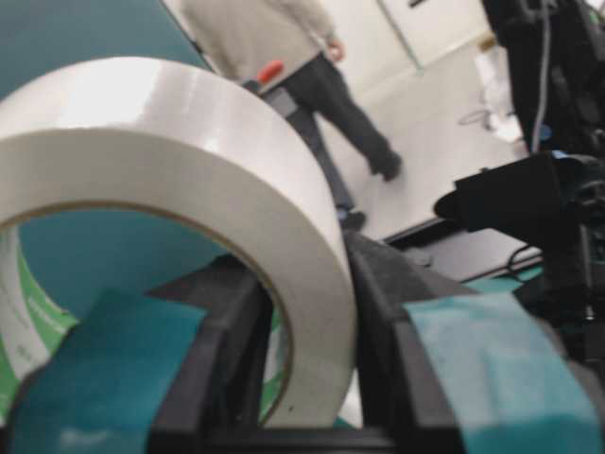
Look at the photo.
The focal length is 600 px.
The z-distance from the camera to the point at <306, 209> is 108 mm.
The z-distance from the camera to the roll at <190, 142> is 97 mm.
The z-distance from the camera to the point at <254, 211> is 104 mm.
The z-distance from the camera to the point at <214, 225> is 105 mm.
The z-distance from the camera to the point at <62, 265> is 473 mm.
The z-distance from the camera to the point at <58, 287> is 467 mm.
